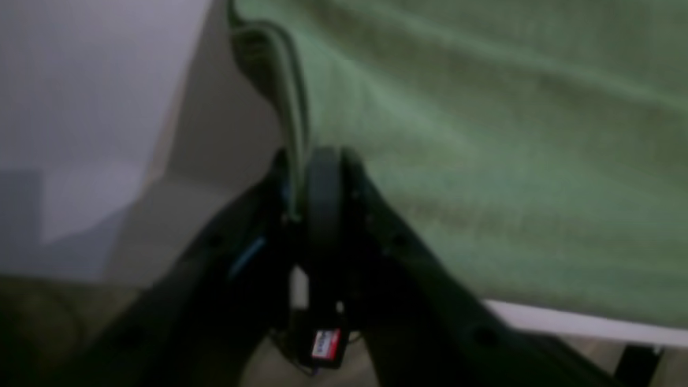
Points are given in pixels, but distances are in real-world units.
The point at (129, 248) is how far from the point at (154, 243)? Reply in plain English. It comes to 9 mm.
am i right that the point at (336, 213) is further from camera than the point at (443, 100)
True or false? False
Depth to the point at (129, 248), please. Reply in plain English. The camera is 148 mm from the point at (129, 248).
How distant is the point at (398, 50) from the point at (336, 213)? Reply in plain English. Roughly 74 mm in a straight line.
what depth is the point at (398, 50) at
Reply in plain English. Depth: 147 mm.
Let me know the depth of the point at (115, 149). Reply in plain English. About 140 mm from the camera.
